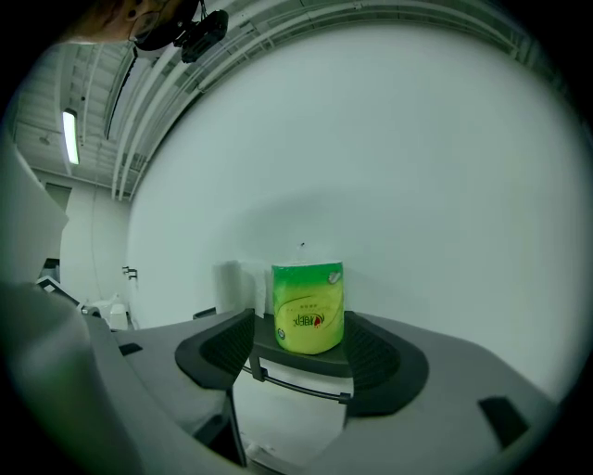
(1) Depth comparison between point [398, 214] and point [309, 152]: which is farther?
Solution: point [309, 152]
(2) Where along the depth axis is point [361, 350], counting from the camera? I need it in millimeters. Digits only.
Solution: 64
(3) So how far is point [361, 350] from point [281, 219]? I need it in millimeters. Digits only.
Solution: 228
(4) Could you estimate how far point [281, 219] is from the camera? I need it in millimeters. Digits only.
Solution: 258
